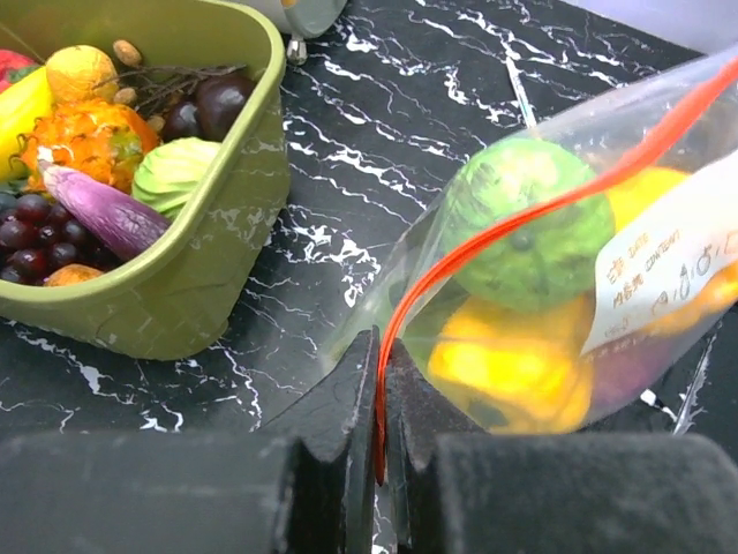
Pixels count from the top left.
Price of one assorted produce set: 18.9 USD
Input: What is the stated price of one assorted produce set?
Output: The stated price is 18.9 USD.
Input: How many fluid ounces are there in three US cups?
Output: There are 24 US fluid ounces in three US cups.
Input: How far back from the lens is the bag at x=554, y=277? Give it in m. Leave out the unit.
Output: 0.189
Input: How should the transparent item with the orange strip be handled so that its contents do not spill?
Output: It should be held securely by its rim, with the opening kept upright and the weight supported from below.
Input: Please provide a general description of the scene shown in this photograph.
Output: A gripper with dark jaws is holding the edge of a clear plastic bag that contains colourful produce-like items. To the left, an olive-green container holds an assortment of fruit and vegetable shapes. Both rest on or above a black surface with white marble-like veins.
Input: Estimate the true distance between the white label at x=692, y=248 and the bag at x=554, y=277. Give it in m. Leave out the unit.
Output: 0.057
Input: What's the depth to the white label at x=692, y=248? Give it in m. Leave out the unit.
Output: 0.191
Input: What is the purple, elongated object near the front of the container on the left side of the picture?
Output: It appears to be an eggplant, either real or artificial.
